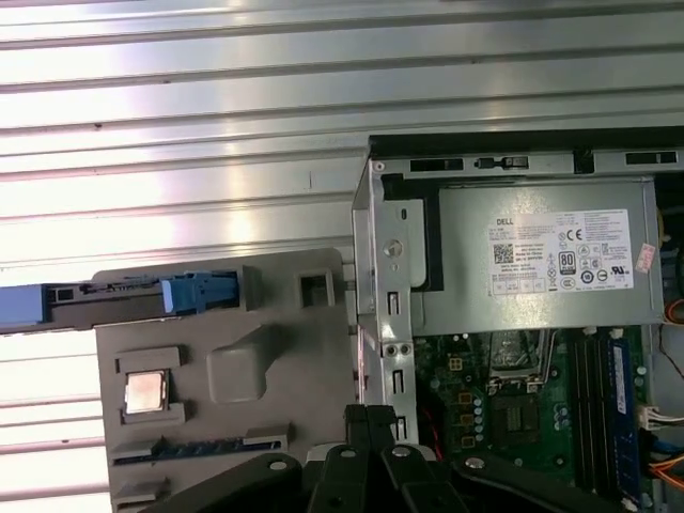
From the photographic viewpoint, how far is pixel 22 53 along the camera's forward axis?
383 millimetres

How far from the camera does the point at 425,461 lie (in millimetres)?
108

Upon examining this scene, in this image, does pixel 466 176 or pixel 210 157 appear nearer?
pixel 466 176

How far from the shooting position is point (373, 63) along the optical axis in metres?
0.39

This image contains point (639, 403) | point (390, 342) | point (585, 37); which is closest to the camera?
point (390, 342)

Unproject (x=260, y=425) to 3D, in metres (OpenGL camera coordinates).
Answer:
(-0.068, -0.142, -0.364)

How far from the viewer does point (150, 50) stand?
38.5 centimetres

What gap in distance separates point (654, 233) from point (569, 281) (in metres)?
0.05

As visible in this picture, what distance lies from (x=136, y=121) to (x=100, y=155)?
0.04 metres

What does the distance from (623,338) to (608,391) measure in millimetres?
48

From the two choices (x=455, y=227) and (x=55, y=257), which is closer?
(x=455, y=227)

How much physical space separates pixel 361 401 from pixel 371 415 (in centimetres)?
22.4

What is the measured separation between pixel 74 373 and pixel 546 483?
396 mm

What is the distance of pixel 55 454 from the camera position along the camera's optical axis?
0.37 meters

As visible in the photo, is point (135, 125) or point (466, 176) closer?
point (466, 176)

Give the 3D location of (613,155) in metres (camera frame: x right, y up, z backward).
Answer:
(0.141, 0.055, -0.216)

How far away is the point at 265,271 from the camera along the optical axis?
37.0 centimetres

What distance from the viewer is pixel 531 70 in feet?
1.29

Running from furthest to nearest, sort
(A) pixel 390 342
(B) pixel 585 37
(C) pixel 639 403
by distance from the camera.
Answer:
1. (B) pixel 585 37
2. (C) pixel 639 403
3. (A) pixel 390 342

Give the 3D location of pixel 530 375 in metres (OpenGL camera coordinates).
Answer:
(0.162, -0.097, -0.356)

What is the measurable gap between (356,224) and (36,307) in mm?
238

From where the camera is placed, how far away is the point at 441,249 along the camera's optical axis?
22.2 cm

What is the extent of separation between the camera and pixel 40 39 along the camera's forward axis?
1.259ft
